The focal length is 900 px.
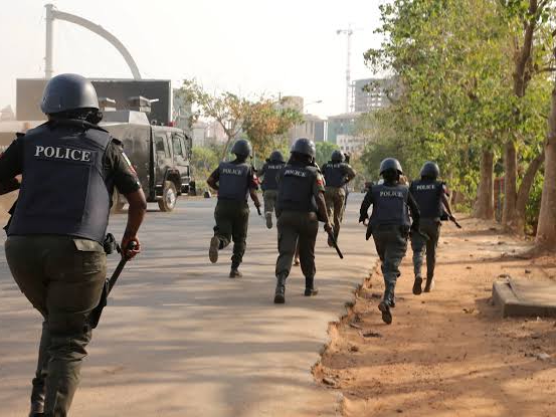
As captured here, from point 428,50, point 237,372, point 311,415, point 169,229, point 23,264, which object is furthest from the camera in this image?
point 428,50

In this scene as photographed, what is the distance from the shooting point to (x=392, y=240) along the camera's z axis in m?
9.12

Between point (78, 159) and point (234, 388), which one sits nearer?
point (78, 159)

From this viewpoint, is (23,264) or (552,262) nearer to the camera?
(23,264)

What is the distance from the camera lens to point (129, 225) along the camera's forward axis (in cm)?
450

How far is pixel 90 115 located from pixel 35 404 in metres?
1.43

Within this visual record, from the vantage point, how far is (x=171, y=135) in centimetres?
2777

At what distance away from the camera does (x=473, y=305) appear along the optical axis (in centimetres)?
1025

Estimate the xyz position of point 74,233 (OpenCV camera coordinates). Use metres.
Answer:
(-0.92, 0.11, 4.08)

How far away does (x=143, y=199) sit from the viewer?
4482 millimetres

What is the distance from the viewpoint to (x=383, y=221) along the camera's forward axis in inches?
359

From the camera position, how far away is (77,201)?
13.5 ft

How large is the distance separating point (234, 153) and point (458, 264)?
5403mm

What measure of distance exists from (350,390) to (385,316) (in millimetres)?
2863

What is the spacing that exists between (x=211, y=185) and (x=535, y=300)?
14.4 ft

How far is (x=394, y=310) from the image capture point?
31.8 feet

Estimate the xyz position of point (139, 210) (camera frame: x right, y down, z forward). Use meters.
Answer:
(-0.69, 0.01, 4.49)

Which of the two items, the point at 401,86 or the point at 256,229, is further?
the point at 401,86

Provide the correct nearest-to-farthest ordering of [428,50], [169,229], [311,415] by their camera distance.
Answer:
[311,415] < [169,229] < [428,50]

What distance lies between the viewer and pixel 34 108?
33161 millimetres

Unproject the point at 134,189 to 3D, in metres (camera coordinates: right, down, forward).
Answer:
(-0.70, -0.09, 4.38)

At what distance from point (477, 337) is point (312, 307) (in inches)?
68.0

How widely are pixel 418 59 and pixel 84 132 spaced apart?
23.1 m
